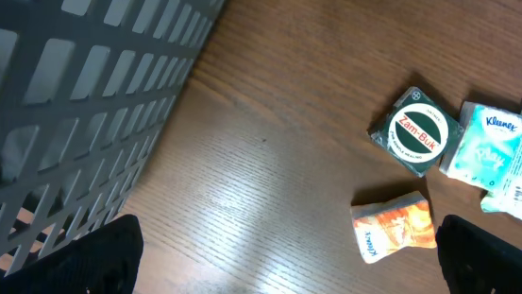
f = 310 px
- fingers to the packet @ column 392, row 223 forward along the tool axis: 5.8 inches
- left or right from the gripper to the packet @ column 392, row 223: right
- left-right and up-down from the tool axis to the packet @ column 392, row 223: 4.0 inches right, then 5.4 inches down
